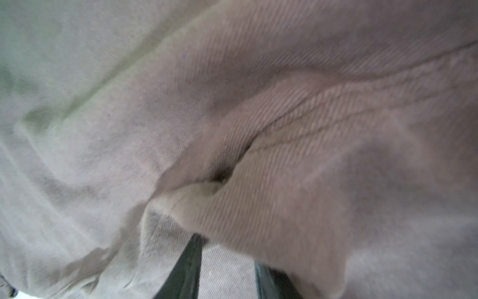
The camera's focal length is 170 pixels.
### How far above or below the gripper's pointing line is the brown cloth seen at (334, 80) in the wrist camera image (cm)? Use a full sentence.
Seen from the wrist camera, the brown cloth seen at (334, 80) sits off the gripper axis vertically, at 8.0 cm up.

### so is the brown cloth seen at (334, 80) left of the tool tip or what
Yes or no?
No

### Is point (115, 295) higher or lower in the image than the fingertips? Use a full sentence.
In the image, point (115, 295) appears lower than the fingertips.

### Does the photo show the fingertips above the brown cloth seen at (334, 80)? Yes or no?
No.

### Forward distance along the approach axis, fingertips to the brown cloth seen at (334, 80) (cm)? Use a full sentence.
Measured along the approach axis, the fingertips are short of the brown cloth seen at (334, 80) by 0.9 cm.

